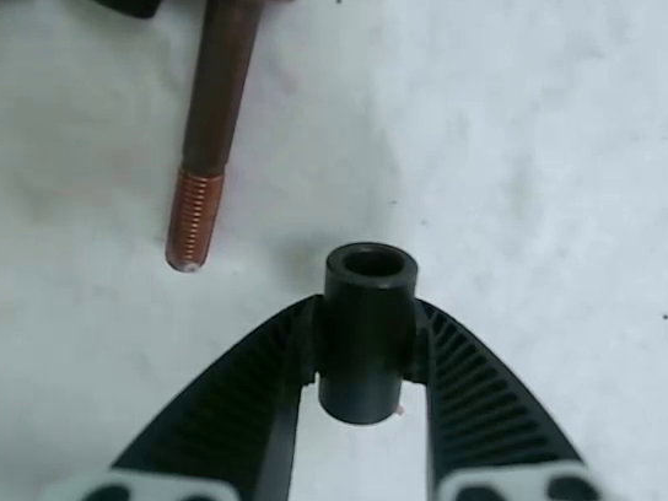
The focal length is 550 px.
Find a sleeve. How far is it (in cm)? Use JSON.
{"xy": [367, 370], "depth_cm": 12.1}
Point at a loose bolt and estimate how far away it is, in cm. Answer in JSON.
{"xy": [214, 112], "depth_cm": 11.7}
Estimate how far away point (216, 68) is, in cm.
11.1
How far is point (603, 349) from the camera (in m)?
0.153
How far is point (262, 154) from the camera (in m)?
0.131
